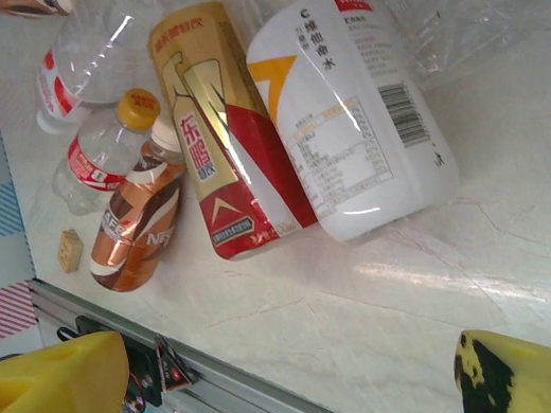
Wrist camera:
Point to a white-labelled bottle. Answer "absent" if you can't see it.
x=347, y=115
